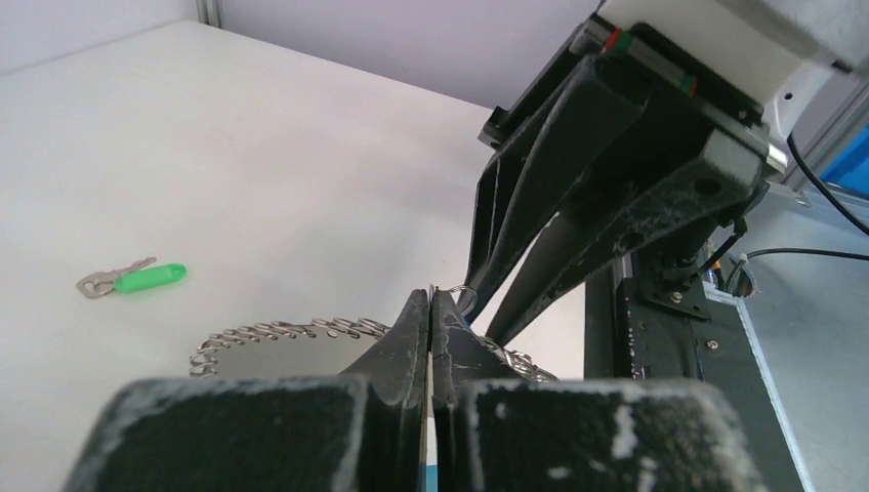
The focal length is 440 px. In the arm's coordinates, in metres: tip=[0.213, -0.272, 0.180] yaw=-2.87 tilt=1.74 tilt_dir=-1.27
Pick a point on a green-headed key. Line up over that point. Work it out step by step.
Green-headed key: at (149, 276)
Where the gripper would land: below the picture
Gap right in the picture ≈ -0.193 m
Gap up in the picture ≈ 0.142 m
Picture right, in the arm's axes = (cos(yaw), sin(yaw)) = (cos(-2.87), sin(-2.87)) = (-0.963, -0.268)
Picture up, in the arm's axes = (-sin(yaw), cos(yaw)) = (0.268, -0.963)
Move = gap right * picture right + gap up * picture up = -0.193 * (-0.963, -0.268) + 0.142 * (0.268, -0.963) = (0.224, -0.085) m
Target = tip + move = (0.213, -0.272) + (0.224, -0.085) = (0.437, -0.357) m
Length of the move = sqrt(0.224^2 + (-0.085)^2) = 0.240 m
Lined up before the move (within 0.02 m)? 0.240 >= 0.02, so no
